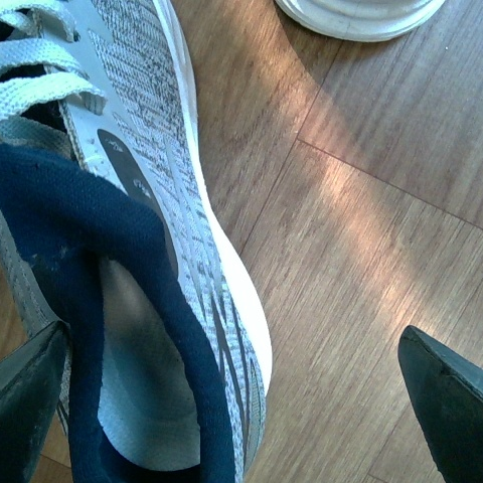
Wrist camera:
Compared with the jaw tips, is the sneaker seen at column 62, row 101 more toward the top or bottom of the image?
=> Top.
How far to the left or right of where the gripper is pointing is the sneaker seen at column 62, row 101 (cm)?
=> Left: 3.9 centimeters.
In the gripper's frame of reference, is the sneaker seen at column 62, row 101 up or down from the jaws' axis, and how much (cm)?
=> Up: 5.3 centimeters.
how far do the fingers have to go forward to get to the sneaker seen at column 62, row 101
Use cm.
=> 1.8 centimeters.
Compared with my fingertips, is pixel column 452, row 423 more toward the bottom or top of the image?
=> Bottom.
